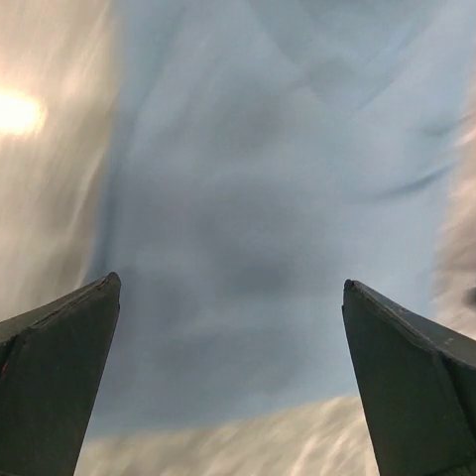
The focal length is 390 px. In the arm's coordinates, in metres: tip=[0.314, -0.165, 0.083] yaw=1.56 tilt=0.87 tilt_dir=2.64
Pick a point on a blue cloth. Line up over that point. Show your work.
Blue cloth: pixel (283, 161)
Spot straight below the gripper: (171, 256)
Offset right in the image ~ 0.069 m
Offset up in the image ~ 0.053 m
Image right, in the arm's axes = (cos(yaw), sin(yaw)) = (cos(1.56), sin(1.56)) = (0.011, 1.000)
Image up, in the arm's axes = (-sin(yaw), cos(yaw)) = (-1.000, 0.011)
Move = offset right * image right + offset up * image up = 0.069 * (0.011, 1.000) + 0.053 * (-1.000, 0.011) = (-0.052, 0.070) m
New position = tip + move = (0.314, -0.165) + (-0.052, 0.070) = (0.262, -0.095) m
Length of the move = sqrt((-0.052)**2 + 0.070**2) = 0.087 m
Lined up before the move (within 0.02 m)? 0.087 >= 0.02, so no
